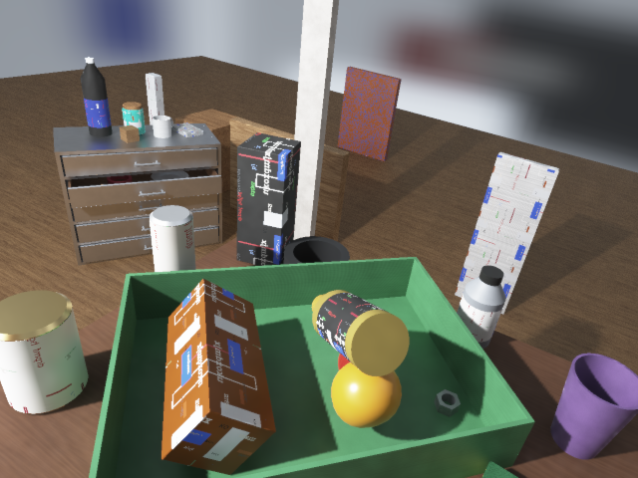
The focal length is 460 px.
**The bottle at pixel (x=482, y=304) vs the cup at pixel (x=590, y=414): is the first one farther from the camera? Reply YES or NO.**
YES

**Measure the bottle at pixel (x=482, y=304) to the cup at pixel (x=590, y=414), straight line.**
7.1 in

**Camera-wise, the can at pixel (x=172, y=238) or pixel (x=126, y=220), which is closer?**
the can at pixel (x=172, y=238)

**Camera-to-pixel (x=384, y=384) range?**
17.8 in

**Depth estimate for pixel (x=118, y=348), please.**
19.2 in

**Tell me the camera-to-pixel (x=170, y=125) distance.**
83.7 in

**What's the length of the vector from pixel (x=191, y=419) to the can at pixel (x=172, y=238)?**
10.3 in

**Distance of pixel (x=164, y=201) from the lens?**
84.3 in

